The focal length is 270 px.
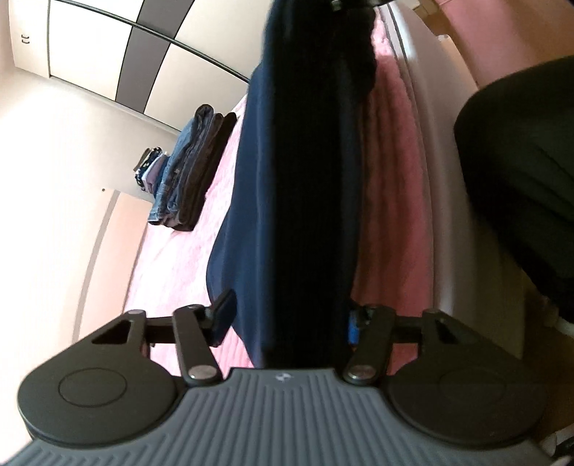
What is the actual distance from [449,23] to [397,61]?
46.47 inches

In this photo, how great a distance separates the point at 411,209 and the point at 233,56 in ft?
5.140

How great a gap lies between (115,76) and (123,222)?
111.4cm

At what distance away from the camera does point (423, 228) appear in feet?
0.462

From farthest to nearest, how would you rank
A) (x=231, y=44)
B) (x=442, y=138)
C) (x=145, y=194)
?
(x=145, y=194), (x=231, y=44), (x=442, y=138)

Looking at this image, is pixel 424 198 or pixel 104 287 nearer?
pixel 424 198

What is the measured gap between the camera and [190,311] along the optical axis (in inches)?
3.81

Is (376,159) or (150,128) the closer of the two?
(376,159)

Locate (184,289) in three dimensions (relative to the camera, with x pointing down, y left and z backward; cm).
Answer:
(10.3, 18.8, -46.4)

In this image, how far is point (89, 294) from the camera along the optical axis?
59.35 inches

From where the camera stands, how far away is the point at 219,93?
160.4 cm

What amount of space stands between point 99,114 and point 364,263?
238.1 centimetres

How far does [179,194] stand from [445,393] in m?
0.618

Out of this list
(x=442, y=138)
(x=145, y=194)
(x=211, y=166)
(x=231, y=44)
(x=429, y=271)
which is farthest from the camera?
(x=145, y=194)

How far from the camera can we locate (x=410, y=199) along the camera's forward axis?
0.504 feet

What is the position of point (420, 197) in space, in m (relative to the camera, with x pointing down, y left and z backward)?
(-0.021, -0.080, -0.149)

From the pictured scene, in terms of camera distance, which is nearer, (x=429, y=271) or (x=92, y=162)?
(x=429, y=271)

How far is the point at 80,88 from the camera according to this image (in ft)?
5.018

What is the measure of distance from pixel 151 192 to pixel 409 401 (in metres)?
2.164

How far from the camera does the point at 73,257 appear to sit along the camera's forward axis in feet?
4.865

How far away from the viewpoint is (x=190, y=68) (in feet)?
4.589

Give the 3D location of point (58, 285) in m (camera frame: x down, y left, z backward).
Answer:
(0.377, 1.613, -1.383)

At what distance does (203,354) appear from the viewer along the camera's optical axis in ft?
0.229
